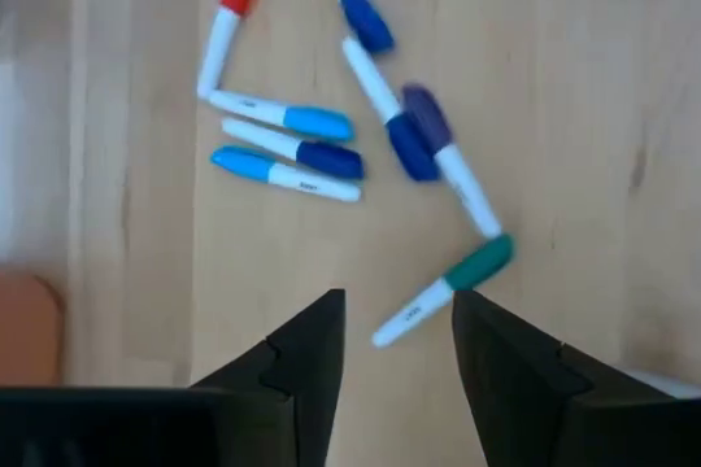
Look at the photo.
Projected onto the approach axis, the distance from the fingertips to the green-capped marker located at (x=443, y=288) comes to 3.7 inches.
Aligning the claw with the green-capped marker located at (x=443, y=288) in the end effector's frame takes 1.2 inches right and 1.6 inches down.
